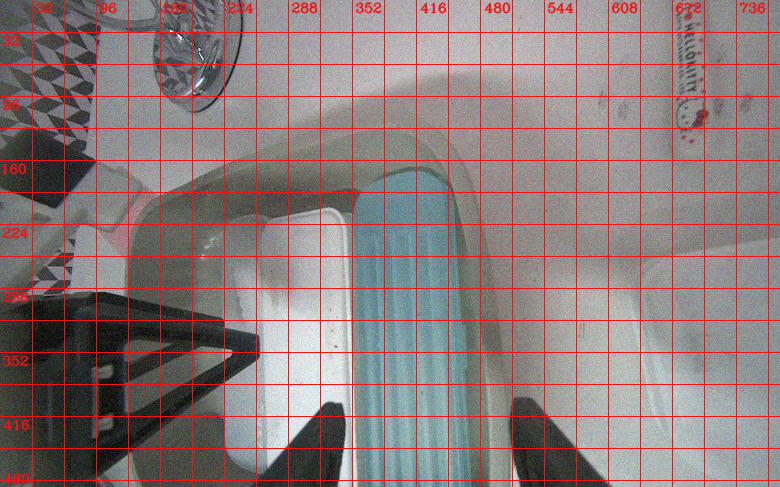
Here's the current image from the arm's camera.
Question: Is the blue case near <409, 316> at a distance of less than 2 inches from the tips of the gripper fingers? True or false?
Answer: false

